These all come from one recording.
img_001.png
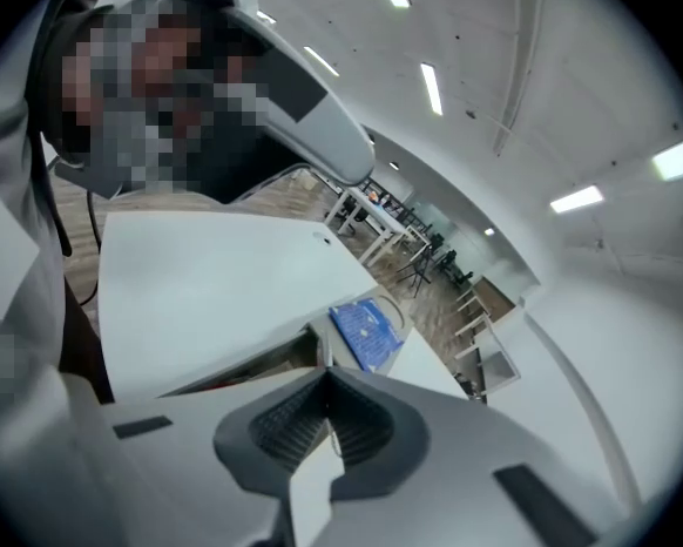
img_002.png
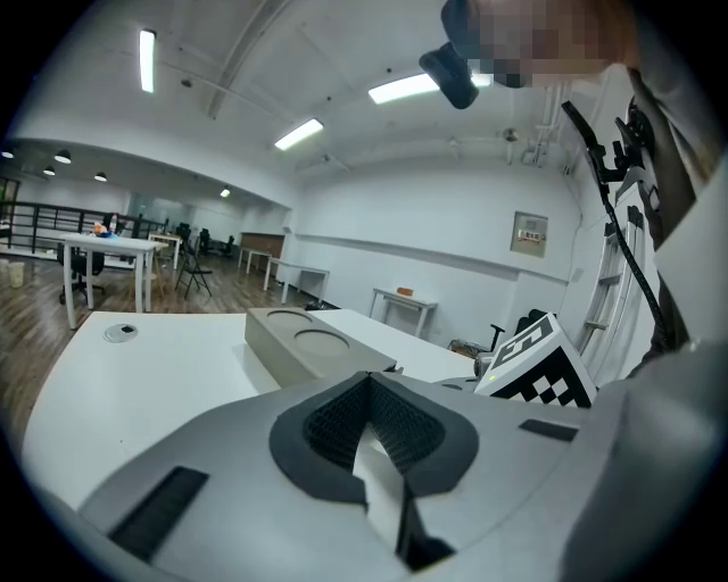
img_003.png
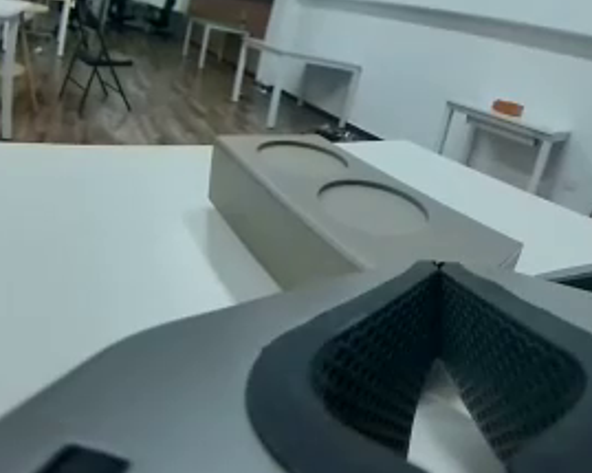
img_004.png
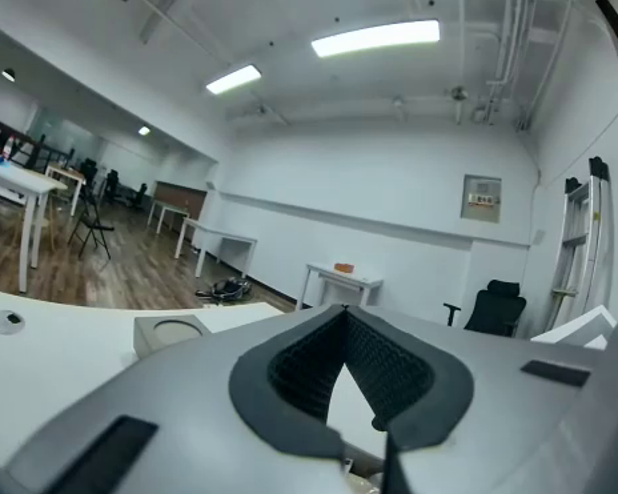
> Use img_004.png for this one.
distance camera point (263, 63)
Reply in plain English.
From where the picture was taken, point (263, 63) is about 233 cm away.
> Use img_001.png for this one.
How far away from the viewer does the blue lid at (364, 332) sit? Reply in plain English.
The distance from the camera to the blue lid at (364, 332) is 23 cm.
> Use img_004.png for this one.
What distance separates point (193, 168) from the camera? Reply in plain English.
From where the picture was taken, point (193, 168) is about 501 cm away.
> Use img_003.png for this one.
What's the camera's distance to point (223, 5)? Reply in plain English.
In camera coordinates, point (223, 5) has a depth of 529 cm.
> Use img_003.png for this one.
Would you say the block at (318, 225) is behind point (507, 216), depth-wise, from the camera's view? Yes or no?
no
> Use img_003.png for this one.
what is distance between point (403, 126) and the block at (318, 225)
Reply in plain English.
A straight line from point (403, 126) to the block at (318, 225) would be 307 cm long.
